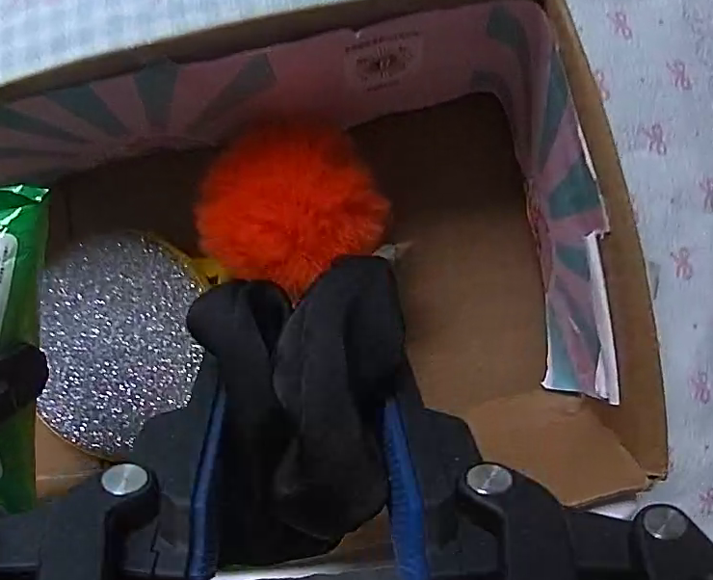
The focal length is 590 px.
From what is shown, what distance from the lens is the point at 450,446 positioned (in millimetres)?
91

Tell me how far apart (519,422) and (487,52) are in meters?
0.14

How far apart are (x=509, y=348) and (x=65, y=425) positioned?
207 mm

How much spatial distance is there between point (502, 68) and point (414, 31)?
0.06m

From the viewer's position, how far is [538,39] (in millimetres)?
183

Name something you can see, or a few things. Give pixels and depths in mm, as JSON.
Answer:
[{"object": "silver glitter disc", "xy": [117, 331], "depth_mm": 254}, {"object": "black scrunchie", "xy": [309, 389], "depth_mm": 100}, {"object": "open cardboard box", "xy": [618, 177], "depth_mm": 163}, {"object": "orange fluffy pompom", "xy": [290, 206], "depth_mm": 209}]

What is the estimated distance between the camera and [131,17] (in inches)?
10.77

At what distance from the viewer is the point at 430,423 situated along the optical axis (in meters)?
0.10

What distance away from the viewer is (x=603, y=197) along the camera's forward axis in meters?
0.17

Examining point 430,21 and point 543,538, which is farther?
point 430,21

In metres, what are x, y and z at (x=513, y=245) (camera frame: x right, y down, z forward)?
(0.069, -0.019, 0.255)

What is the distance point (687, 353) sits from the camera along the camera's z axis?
252 mm

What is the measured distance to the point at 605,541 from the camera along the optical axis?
7.3 cm

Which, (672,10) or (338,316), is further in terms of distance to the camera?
(672,10)

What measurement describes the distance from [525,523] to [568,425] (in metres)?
0.15

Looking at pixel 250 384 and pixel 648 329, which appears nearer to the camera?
pixel 250 384

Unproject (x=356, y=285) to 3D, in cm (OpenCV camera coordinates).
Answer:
(0.0, -0.1, 11.4)

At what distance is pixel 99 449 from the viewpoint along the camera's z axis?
25.1 cm
